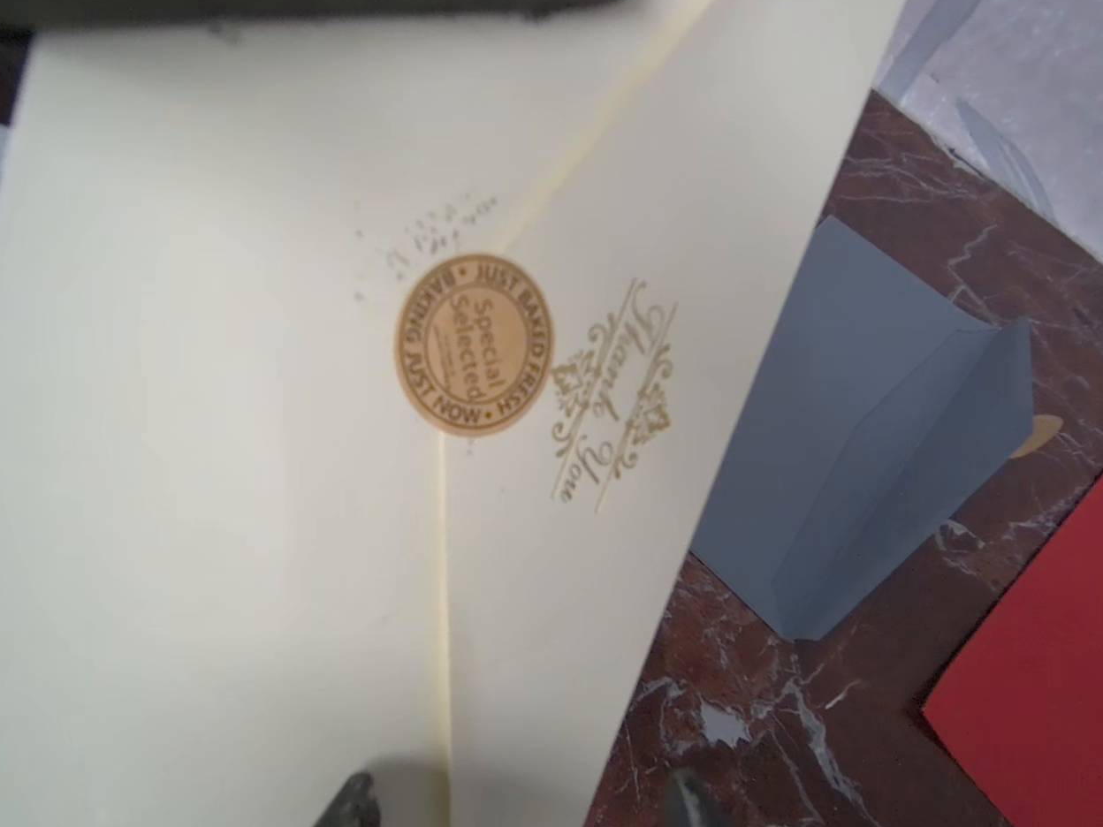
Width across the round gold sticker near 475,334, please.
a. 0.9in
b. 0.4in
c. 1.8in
a
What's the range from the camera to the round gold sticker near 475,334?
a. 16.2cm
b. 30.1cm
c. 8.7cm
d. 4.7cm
c
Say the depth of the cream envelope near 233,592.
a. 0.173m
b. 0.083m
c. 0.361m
b
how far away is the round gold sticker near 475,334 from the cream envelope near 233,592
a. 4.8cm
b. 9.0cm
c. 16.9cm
a
